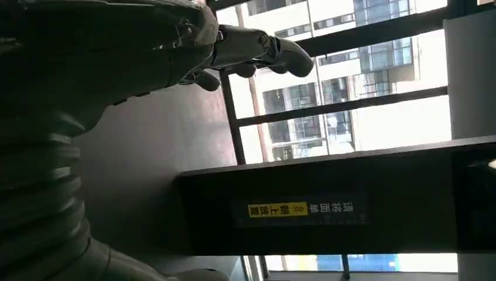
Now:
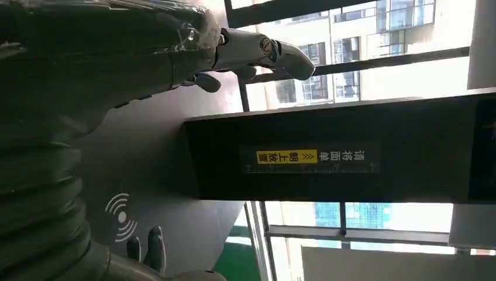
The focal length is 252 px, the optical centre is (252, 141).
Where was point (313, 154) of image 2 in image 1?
[303, 206]
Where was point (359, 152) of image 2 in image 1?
[348, 203]
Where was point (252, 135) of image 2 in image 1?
[243, 189]
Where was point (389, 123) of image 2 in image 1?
[373, 175]
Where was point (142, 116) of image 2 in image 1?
[135, 176]
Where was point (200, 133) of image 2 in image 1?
[193, 188]
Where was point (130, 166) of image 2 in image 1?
[120, 229]
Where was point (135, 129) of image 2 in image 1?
[128, 190]
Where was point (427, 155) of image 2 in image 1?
[413, 205]
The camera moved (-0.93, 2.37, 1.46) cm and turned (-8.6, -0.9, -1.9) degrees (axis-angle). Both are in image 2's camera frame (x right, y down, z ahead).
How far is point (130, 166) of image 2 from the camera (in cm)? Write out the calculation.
Match in image 1: (120, 229)
Lens distortion: small
With the camera's turn undone = (120, 229) rotated by (8.6, 0.9, 1.9) degrees = (128, 184)
Disparity in y = 184 - 166 = 18 px
Pixels from centre = 184 - 141 = 43 px
Depth = (focal length × move down - pixels from centre × move ahead) / disparity = (252 × 2.37 - 43 × 1.46) / 18 = (597.24 - 62.78) / 18 = 534.46 / 18 = 29.7 cm
